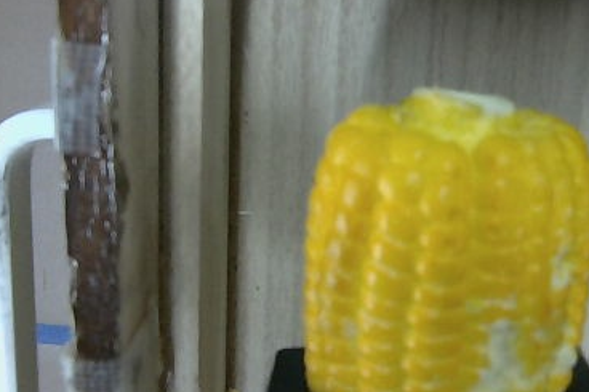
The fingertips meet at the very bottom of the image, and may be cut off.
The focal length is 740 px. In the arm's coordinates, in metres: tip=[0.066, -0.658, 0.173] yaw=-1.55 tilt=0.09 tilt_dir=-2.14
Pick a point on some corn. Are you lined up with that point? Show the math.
Corn: pixel (453, 205)
Where the gripper would land: (425, 387)
Gap right in the image: about 0.001 m
Gap up in the image: about 0.050 m
Image right, in the arm's axes = (cos(yaw), sin(yaw)) = (cos(-1.55), sin(-1.55)) = (0.021, -1.000)
Image up, in the arm's axes = (-sin(yaw), cos(yaw)) = (1.000, 0.021)
Move = gap right * image right + gap up * image up = 0.001 * (0.021, -1.000) + 0.050 * (1.000, 0.021) = (0.050, 0.000) m
Goal = tip + move = (0.066, -0.658) + (0.050, 0.000) = (0.116, -0.658) m
Length of the move = sqrt(0.050^2 + 0.000^2) = 0.050 m
Lined up (within 0.02 m)? 0.050 >= 0.02, so no
